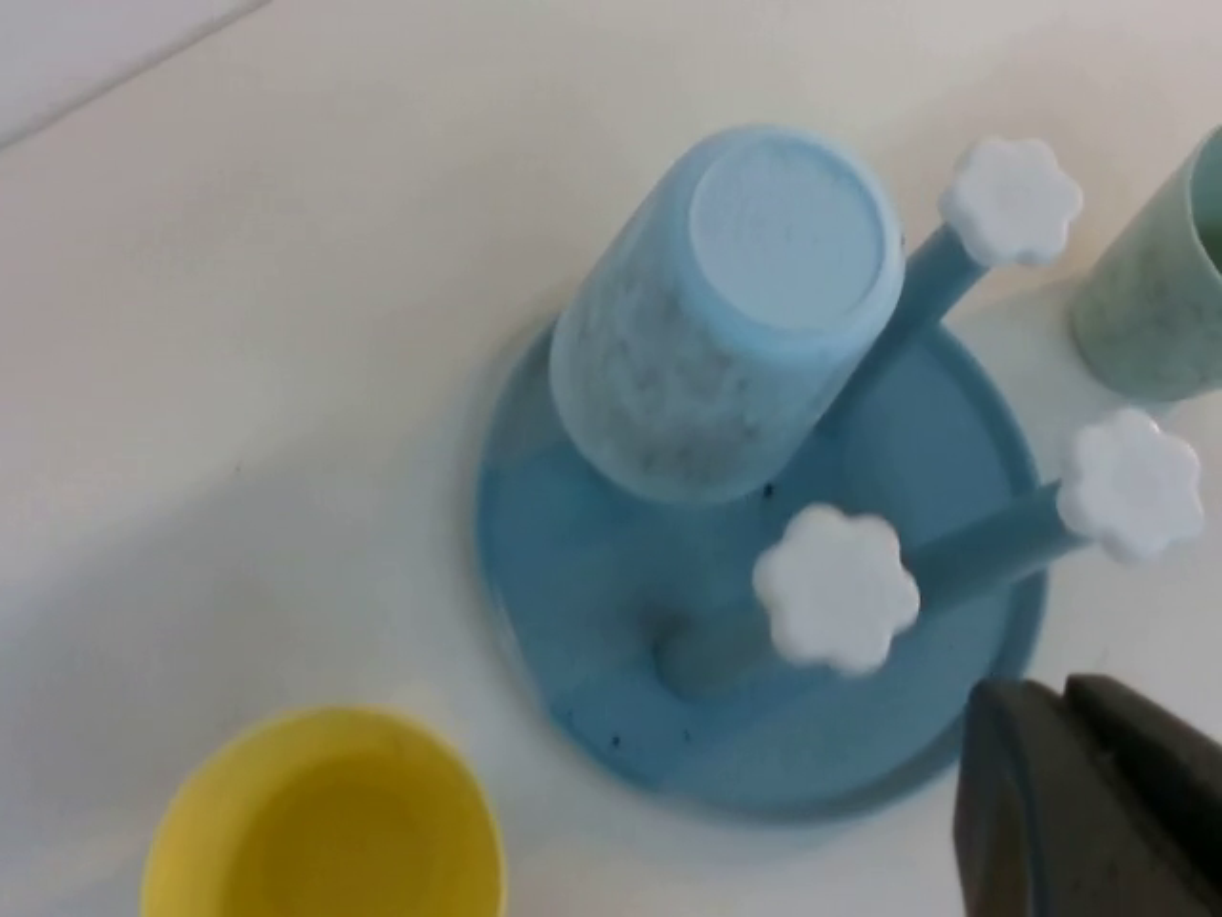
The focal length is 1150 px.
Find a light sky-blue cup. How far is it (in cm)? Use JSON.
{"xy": [732, 306], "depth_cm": 26.7}
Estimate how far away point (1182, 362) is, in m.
0.391
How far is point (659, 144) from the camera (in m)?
0.450
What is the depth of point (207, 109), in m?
0.426
